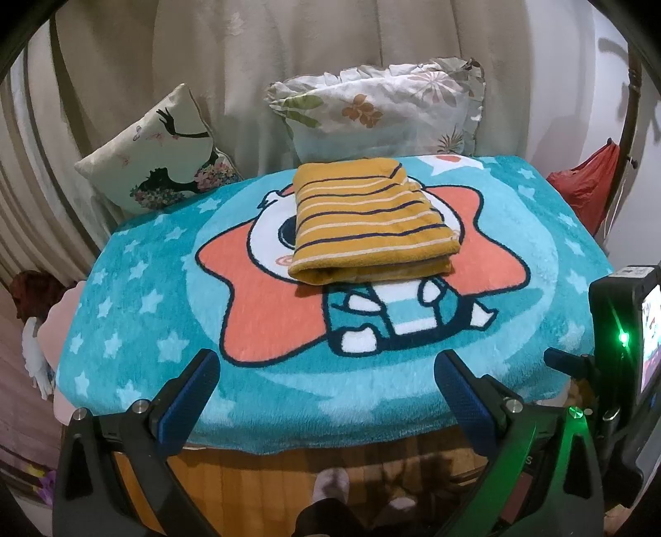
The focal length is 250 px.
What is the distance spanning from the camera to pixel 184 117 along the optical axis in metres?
0.37

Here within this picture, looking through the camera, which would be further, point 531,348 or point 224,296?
point 224,296

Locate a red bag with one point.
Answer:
[586, 186]

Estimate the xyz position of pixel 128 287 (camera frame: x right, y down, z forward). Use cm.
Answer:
(-39.4, 2.1, 39.1)

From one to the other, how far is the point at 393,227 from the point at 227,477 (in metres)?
1.08

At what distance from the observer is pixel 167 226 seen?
49.1cm

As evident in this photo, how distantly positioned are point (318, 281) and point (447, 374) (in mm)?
225

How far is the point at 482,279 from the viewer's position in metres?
0.30

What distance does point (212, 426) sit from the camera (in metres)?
0.24

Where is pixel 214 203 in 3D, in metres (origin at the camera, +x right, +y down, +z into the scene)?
(-0.253, -0.164, 0.514)

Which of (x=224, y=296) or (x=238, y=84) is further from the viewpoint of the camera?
(x=238, y=84)

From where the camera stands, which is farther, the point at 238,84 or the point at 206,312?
the point at 238,84

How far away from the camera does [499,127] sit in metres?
0.47

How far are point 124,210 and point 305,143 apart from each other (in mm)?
541

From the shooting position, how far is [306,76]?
401 mm

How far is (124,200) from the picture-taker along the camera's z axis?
48.0 centimetres

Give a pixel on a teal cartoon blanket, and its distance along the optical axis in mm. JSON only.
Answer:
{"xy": [132, 289], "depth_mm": 386}

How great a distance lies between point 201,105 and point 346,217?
440mm

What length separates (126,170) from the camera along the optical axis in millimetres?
398
